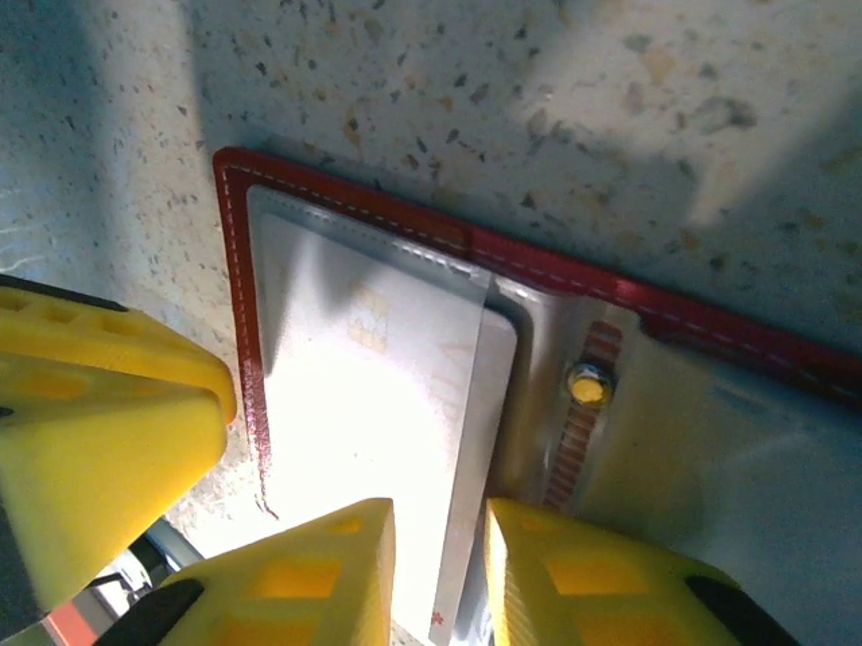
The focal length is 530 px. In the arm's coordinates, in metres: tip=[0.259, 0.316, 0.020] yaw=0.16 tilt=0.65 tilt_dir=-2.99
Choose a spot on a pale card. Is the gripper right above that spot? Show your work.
Pale card: pixel (364, 390)
Where the gripper would land: (456, 507)
Offset right in the image ≈ -0.022 m
Offset up in the image ≈ 0.017 m
Image right, in the arm's axes = (cos(yaw), sin(yaw)) = (cos(0.16), sin(0.16)) = (0.987, 0.159)
Image up, in the arm's axes = (-sin(yaw), cos(yaw)) = (-0.159, 0.987)
Move = offset right × image right + offset up × image up = -0.022 × (0.987, 0.159) + 0.017 × (-0.159, 0.987) = (-0.024, 0.013) m
Target = tip + move = (0.259, 0.316) + (-0.024, 0.013) = (0.235, 0.329) m
Length of the move = √((-0.024)² + 0.013²) = 0.027 m
Lined up (within 0.02 m)? 0.027 ≥ 0.02, so no
